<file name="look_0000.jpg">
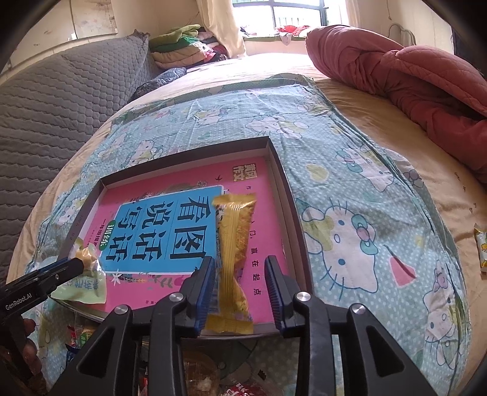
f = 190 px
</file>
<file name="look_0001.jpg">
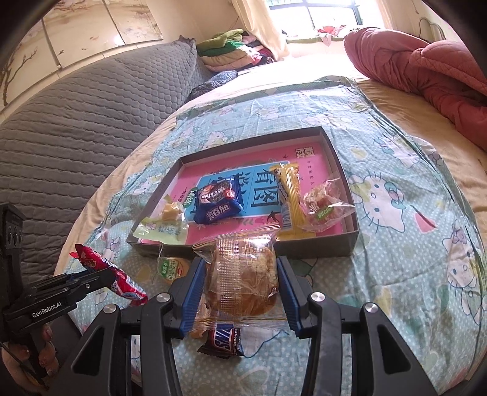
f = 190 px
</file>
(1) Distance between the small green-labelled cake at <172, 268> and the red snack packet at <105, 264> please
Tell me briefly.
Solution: The distance is about 8.1 cm.
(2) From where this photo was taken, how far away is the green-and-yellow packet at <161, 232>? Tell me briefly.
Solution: That's 25.2 cm.
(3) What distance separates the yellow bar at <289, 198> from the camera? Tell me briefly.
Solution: I'd estimate 19.2 cm.
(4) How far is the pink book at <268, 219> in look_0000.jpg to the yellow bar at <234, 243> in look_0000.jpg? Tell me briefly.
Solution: Estimated: 5.9 cm.
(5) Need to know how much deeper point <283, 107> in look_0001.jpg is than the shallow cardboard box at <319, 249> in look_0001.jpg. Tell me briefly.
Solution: Depth difference is 29.3 cm.
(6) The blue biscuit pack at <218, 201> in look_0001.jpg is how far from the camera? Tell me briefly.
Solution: Roughly 23.9 cm from the viewpoint.
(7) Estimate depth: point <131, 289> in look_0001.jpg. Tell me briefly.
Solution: I'd say 18.2 cm.
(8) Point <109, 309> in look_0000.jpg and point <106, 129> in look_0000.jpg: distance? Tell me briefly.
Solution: They're about 69.7 cm apart.
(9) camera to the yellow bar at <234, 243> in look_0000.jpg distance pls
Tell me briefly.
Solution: The depth is 13.8 cm.
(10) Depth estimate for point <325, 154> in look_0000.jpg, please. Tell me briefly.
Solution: Approximately 24.6 cm.
